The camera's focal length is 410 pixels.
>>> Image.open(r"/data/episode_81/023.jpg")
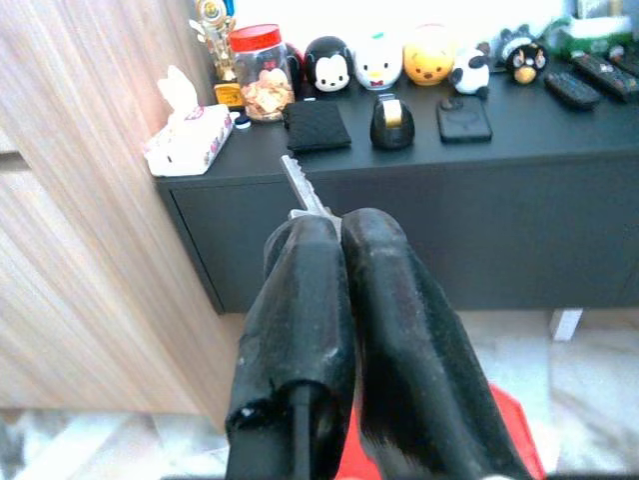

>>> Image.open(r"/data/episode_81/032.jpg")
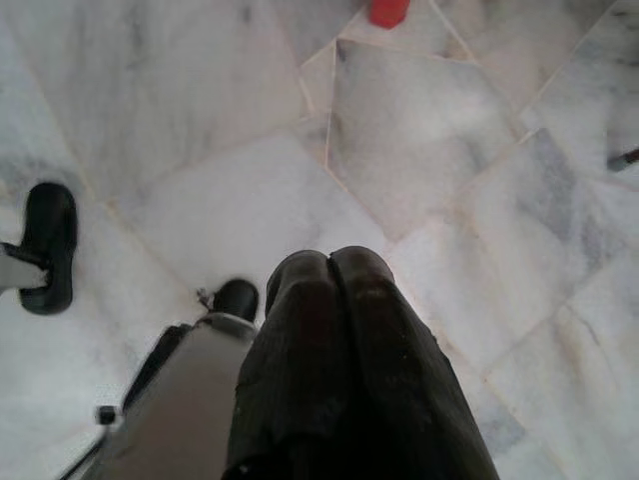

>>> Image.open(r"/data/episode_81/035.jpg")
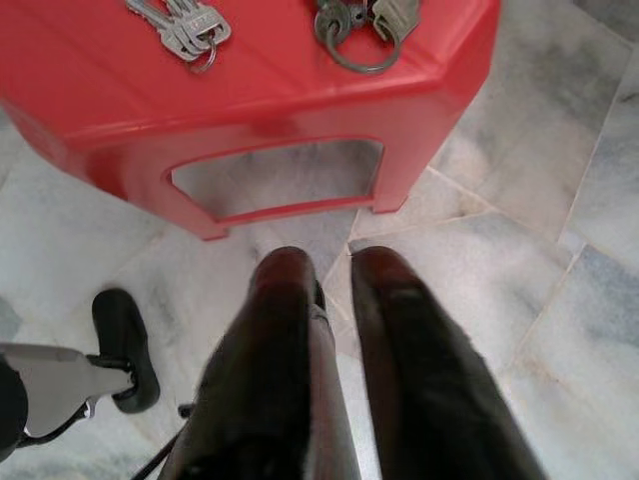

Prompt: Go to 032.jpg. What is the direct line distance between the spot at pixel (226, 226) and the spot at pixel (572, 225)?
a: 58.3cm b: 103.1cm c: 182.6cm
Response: a

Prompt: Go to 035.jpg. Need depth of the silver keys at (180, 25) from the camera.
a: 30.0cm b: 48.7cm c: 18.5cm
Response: c

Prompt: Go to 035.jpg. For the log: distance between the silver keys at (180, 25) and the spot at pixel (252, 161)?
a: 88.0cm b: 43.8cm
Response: b

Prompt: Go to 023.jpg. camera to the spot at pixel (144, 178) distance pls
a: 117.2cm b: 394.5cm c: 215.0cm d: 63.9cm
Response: d

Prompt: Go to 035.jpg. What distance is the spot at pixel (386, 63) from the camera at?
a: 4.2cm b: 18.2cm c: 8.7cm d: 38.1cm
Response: b

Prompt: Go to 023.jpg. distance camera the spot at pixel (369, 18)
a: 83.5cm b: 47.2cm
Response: a

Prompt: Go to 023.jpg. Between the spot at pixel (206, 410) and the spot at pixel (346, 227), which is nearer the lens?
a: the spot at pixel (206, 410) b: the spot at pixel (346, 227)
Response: b

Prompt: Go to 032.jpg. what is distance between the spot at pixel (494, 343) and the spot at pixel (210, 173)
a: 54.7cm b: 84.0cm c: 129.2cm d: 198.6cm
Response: a

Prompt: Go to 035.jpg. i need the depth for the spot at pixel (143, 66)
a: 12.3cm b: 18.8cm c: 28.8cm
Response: b

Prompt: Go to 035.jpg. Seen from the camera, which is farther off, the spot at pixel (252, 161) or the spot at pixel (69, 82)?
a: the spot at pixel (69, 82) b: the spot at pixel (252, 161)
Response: b

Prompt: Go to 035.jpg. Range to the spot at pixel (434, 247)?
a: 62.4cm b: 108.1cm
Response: a

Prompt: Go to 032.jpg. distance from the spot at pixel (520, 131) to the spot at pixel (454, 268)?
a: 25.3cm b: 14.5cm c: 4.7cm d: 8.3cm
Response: a

